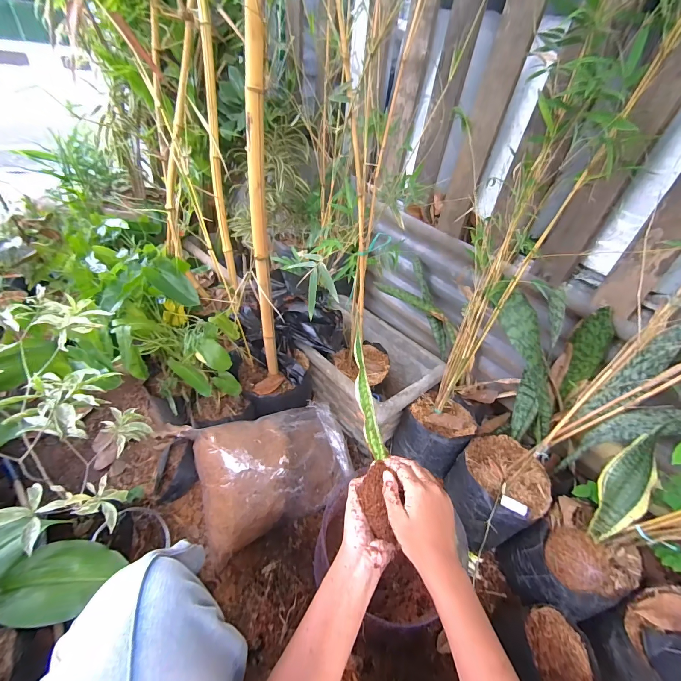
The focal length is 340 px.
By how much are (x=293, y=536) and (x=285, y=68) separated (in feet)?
4.489

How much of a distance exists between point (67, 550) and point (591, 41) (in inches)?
43.15

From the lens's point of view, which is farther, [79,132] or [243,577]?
[79,132]

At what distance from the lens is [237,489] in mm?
687

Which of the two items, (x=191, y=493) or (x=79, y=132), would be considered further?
(x=79, y=132)

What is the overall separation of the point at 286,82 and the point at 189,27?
0.354 meters

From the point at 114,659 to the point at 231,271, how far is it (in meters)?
0.797

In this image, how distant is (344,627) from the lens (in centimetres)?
36.6

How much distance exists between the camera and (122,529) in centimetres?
64.5

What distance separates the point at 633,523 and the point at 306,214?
1130 millimetres

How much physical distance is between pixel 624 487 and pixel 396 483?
1.618 feet

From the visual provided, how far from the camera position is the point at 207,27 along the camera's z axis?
2.295 ft

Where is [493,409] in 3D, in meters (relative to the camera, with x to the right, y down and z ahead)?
(0.508, 0.231, 1.114)

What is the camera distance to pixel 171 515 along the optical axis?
0.771 metres

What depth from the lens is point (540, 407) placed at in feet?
2.577

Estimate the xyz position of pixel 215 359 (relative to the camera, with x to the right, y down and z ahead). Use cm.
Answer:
(-25.7, 4.0, 68.8)

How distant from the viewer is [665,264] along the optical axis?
61.1cm

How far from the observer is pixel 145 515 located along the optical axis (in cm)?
76.9

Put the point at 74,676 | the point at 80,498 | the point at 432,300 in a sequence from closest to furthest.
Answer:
the point at 74,676
the point at 80,498
the point at 432,300

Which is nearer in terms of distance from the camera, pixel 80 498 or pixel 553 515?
pixel 80 498

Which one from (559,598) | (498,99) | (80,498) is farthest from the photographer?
(498,99)

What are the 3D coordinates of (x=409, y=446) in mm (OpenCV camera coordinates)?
(176, 270, 855)

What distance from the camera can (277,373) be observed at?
887mm
